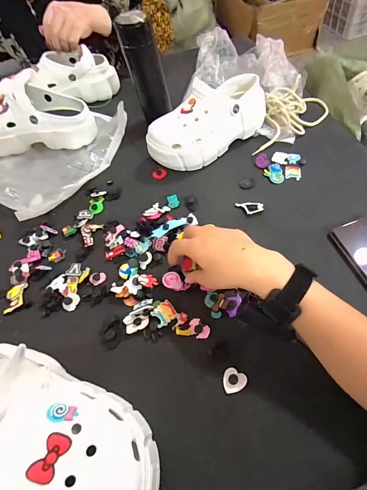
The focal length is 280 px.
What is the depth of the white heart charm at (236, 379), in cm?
33.5
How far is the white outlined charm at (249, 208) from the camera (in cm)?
47.4
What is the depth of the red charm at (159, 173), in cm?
53.9
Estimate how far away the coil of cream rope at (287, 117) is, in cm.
57.4
